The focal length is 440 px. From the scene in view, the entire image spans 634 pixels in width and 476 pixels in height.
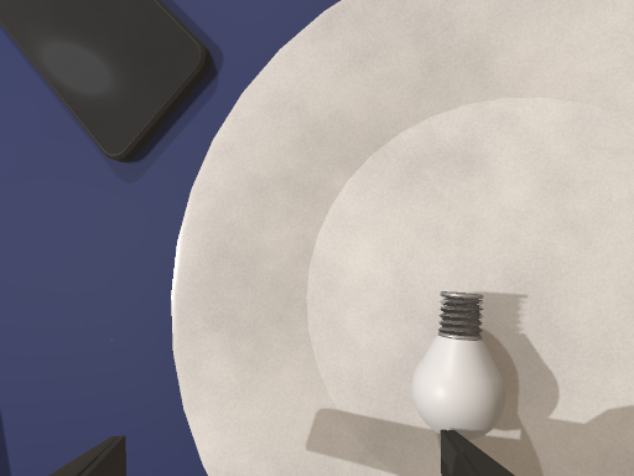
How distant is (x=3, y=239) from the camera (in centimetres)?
22.7

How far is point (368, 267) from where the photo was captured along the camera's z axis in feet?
0.544

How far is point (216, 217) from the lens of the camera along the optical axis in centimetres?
17.6

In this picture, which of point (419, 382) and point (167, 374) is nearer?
point (419, 382)

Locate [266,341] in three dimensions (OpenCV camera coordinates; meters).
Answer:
(-0.020, 0.040, 0.170)

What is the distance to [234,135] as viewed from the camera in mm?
175

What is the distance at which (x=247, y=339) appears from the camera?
171mm

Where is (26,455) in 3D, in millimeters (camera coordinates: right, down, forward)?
(-140, 105, 211)

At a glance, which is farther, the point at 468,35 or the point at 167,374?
the point at 167,374

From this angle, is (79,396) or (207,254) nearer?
(207,254)

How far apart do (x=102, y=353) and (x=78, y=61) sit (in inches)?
5.53

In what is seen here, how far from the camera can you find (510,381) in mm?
148

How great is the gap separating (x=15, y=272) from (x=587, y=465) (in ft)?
0.855

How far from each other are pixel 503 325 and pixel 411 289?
3.3 centimetres

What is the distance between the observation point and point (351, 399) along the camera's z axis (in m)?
0.164

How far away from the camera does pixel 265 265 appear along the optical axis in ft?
0.567

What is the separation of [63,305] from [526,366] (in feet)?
0.671

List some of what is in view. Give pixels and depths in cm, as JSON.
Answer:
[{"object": "bulb", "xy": [460, 373], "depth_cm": 12.9}, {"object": "plate", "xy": [401, 213], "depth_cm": 16.4}, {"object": "phone", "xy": [110, 63], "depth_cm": 20.5}]
